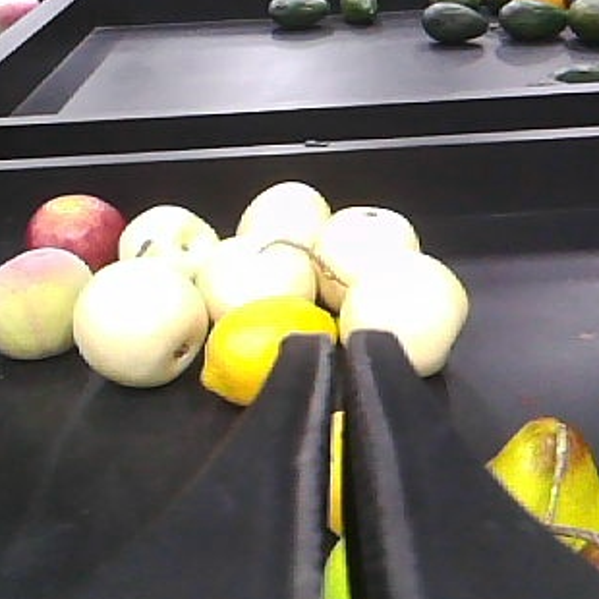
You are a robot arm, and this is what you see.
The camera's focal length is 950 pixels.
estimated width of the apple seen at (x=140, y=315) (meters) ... 0.081
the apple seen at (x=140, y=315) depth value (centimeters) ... 60.4
